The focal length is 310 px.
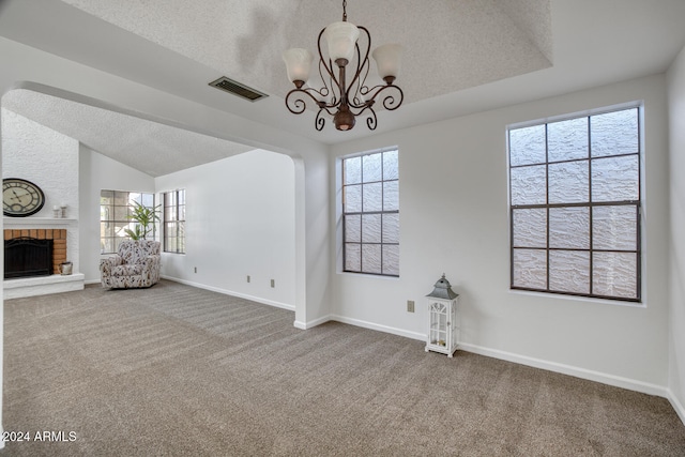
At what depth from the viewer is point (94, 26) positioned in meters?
1.72

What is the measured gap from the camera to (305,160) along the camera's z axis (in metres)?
3.88

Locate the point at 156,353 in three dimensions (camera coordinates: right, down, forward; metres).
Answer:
(-1.87, 1.26, 3.12)

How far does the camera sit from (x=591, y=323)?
2.55 meters

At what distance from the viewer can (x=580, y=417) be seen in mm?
2086

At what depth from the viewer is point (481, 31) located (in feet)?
7.45

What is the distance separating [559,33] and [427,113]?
131 centimetres

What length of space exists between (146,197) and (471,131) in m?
8.13

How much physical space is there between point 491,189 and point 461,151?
0.50 meters

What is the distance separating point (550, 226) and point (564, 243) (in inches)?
7.2

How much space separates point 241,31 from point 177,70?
53 cm

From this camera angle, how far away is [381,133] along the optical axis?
374cm

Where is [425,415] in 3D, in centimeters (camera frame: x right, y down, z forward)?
(56, 127, 211)

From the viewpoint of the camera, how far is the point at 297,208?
3.99m

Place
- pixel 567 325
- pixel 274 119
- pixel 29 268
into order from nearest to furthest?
pixel 567 325, pixel 274 119, pixel 29 268

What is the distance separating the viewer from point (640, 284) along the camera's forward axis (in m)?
2.42

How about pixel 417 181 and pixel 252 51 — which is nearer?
pixel 252 51

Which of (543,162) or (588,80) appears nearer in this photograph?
(588,80)

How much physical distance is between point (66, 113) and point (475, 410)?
7697mm

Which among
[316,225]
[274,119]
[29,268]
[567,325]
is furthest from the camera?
[29,268]

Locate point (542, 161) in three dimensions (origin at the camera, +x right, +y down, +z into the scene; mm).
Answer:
(1832, -619, 2852)

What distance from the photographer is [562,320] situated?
2672mm

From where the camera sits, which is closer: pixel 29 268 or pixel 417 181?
pixel 417 181
